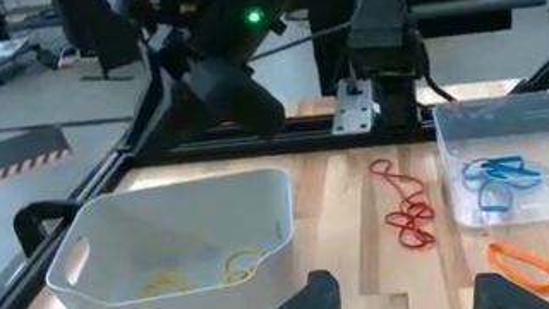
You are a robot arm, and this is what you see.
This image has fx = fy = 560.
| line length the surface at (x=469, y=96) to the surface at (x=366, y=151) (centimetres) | 19 |
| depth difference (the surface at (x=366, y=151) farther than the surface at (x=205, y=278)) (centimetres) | 16 |
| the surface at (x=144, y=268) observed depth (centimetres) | 57 |
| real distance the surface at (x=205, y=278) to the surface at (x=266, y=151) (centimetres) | 24 |
